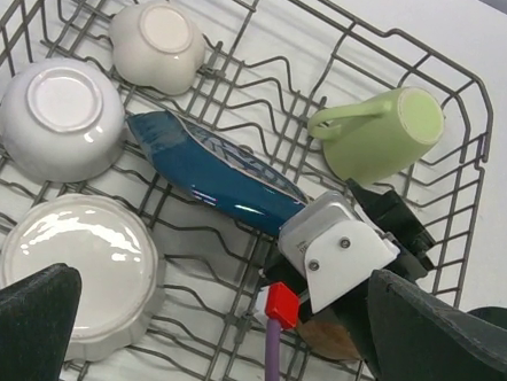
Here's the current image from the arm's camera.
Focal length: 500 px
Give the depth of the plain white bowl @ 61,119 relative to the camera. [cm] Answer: 40.4 centimetres
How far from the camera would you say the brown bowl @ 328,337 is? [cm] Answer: 44.1 centimetres
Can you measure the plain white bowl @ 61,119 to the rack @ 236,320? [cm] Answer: 23.3 centimetres
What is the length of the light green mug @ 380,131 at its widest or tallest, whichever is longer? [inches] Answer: 4.8 inches
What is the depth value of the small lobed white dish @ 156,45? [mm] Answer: 463 millimetres
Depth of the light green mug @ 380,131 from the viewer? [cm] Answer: 46.1 centimetres
